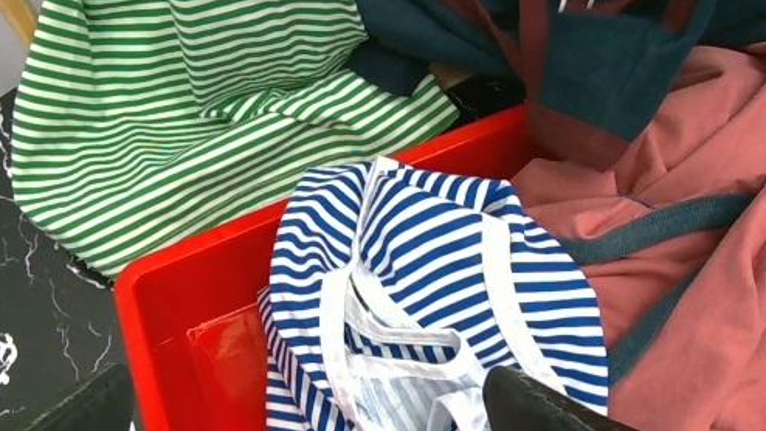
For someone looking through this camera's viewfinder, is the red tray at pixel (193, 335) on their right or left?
left
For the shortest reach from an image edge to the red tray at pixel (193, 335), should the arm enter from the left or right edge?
left
